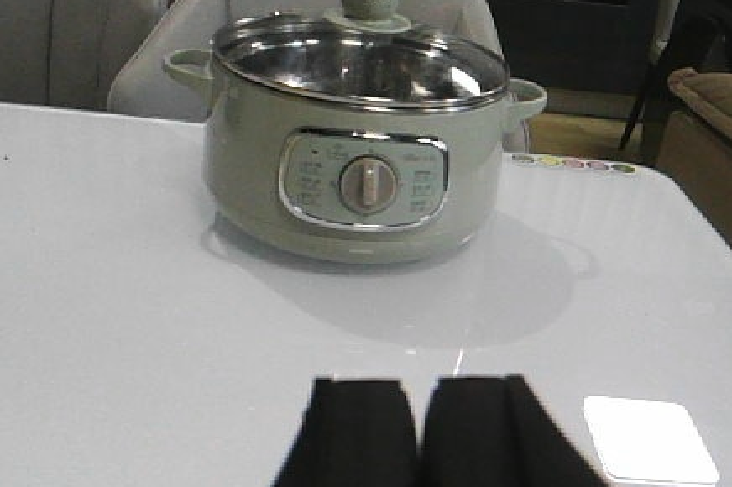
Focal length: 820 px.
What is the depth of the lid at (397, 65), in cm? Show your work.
True size ~ 22.8 cm
Edges: (213, 44), (508, 79)
Size in pixels = sqrt((508 - 213)**2 + (79 - 44)**2) = 297 px
Depth = focal length * true size / size in pixels = 820 * 22.8 / 297 = 62.9 cm
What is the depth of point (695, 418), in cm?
52.7
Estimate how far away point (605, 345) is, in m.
0.590
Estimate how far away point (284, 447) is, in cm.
45.4
